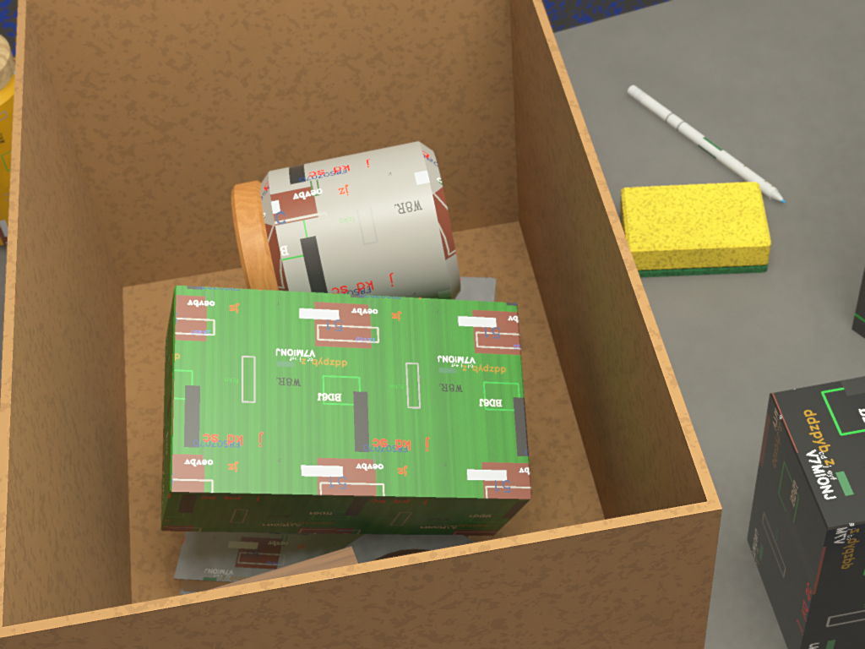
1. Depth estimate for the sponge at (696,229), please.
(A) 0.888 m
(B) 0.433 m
(A)
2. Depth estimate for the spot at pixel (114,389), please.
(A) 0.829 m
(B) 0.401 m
(A)
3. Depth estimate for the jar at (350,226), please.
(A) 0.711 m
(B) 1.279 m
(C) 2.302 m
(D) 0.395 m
(A)
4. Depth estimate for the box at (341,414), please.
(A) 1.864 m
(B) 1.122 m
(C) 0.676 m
(C)
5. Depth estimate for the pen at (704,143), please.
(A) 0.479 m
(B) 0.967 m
(B)
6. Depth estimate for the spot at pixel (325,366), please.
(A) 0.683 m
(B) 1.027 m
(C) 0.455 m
(A)
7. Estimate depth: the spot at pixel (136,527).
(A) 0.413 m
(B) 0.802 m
(B)
